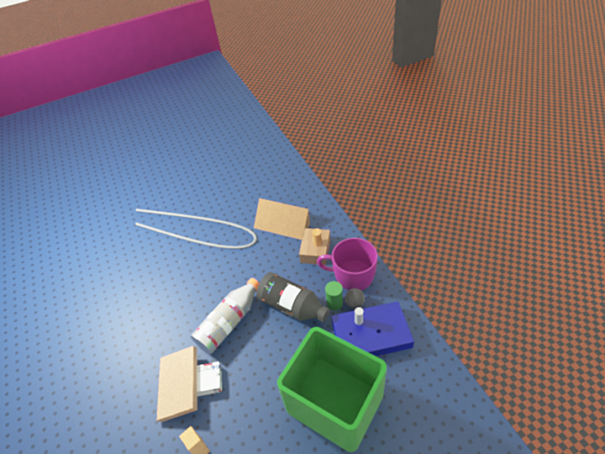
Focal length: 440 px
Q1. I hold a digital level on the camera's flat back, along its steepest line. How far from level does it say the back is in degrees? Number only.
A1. 41

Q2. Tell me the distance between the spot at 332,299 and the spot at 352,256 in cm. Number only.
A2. 15

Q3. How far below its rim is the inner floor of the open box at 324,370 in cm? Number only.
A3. 12

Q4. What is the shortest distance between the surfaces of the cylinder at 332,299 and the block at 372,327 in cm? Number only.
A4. 3

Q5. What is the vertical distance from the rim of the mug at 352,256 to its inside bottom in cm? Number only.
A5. 7

